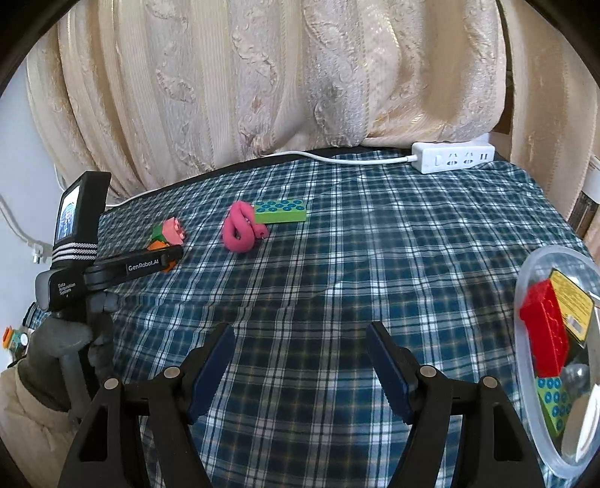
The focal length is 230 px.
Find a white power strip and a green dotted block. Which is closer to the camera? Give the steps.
White power strip: at (434, 156), depth ~ 28.4 cm
Green dotted block: at (269, 210), depth ~ 25.5 cm
Depths: 25.5 < 28.4
Closer: green dotted block
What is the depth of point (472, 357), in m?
0.13
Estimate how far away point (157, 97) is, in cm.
30.6
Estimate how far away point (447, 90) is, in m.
0.23
